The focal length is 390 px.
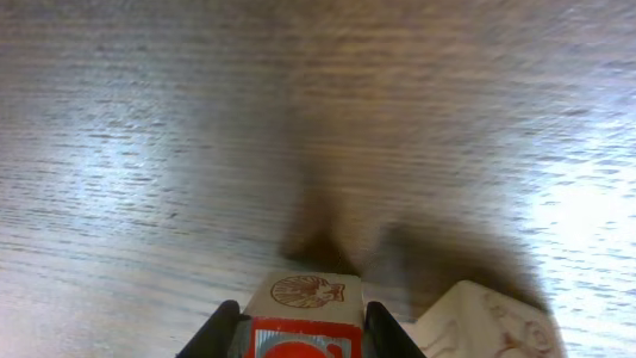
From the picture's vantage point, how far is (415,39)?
76 mm

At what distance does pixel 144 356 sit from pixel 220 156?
0.473ft

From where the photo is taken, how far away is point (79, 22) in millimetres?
87

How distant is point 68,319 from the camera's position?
0.184m

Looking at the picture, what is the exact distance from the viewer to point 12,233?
0.483 ft

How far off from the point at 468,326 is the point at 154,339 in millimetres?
143

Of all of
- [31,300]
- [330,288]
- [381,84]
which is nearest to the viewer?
[381,84]

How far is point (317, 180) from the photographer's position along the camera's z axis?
101 millimetres

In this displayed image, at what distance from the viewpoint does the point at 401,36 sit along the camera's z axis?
0.076m

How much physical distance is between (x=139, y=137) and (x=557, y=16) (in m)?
0.099

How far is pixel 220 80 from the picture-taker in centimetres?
8.9

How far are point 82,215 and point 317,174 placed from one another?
0.291 feet

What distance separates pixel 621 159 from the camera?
0.082 meters

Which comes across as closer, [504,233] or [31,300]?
[504,233]

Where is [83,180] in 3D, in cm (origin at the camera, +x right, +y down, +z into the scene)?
(-7.5, 0.1, 12.0)

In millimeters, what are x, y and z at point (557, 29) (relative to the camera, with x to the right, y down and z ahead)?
(43, -27, 70)

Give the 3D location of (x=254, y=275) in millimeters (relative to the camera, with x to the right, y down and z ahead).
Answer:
(-22, 33, 130)

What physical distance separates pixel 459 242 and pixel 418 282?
2.0 cm

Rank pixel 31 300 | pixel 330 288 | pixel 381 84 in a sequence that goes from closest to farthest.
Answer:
pixel 381 84, pixel 330 288, pixel 31 300

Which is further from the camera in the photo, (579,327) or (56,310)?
(56,310)

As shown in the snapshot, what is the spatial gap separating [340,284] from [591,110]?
7.2 cm

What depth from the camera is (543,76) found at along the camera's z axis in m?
0.075

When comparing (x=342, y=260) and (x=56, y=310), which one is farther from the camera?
(x=56, y=310)
